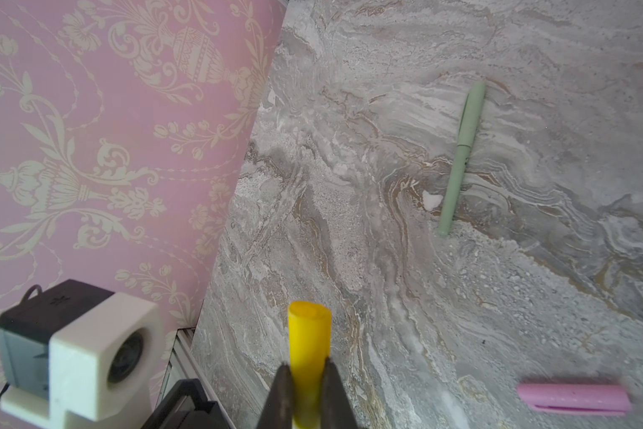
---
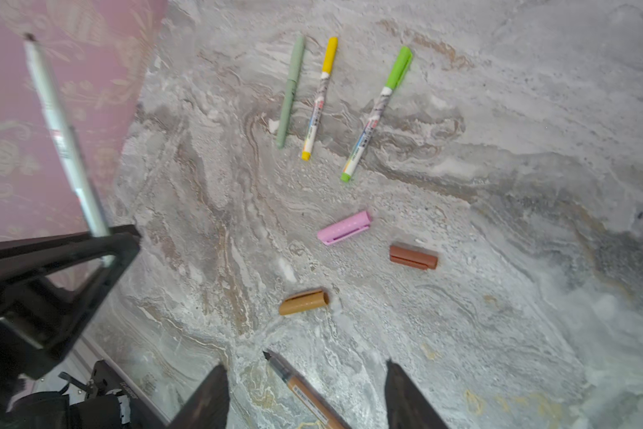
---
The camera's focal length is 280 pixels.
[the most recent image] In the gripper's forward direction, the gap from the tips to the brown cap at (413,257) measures 15 cm.
